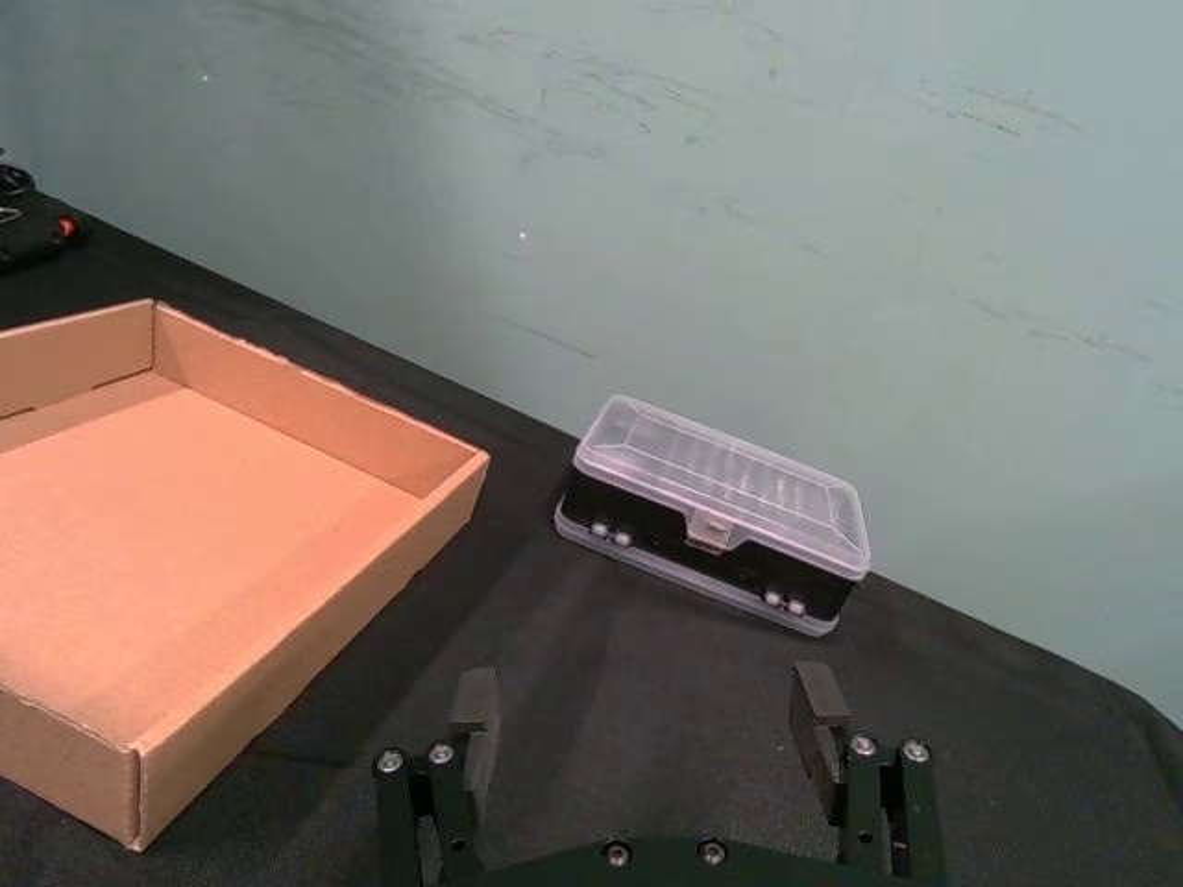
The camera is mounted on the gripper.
The longest measurement of the plastic case is around 0.151 m.
The direct distance between the box at [215, 512] and the plastic case at [679, 499] works out to 0.208 m.
